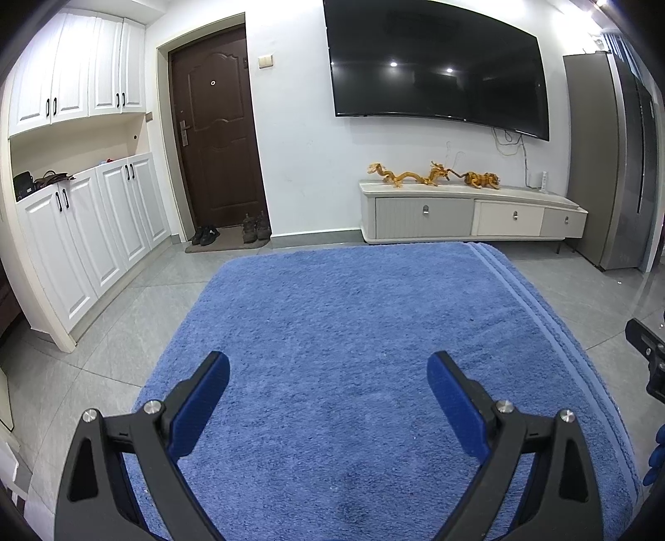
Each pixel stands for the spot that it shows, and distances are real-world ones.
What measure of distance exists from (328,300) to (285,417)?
0.633 feet

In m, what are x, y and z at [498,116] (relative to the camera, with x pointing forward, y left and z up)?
(1.117, -1.085, 1.050)

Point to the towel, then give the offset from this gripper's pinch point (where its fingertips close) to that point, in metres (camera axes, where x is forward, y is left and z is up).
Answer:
(353, 325), offset (0.198, -0.032, -0.023)

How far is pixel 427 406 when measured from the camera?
214 millimetres

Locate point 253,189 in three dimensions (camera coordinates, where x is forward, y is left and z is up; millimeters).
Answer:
(2091, 666, 805)

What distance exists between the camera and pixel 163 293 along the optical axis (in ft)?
4.68

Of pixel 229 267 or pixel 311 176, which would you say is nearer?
pixel 229 267

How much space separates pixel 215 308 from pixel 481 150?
1.75 meters

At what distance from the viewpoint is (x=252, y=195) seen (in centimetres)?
212.3

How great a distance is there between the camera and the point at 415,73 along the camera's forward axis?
40.80 inches

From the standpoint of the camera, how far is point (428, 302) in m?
0.35

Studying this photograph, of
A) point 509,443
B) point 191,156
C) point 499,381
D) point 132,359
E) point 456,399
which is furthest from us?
point 191,156

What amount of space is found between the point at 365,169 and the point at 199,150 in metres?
1.57

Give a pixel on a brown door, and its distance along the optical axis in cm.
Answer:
(218, 133), 183.2 cm

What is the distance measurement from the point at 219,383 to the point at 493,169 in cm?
190.9

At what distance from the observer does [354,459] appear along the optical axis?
179 mm

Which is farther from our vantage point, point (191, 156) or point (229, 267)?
point (191, 156)

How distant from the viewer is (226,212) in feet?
7.26

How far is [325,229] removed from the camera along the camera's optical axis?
1661mm
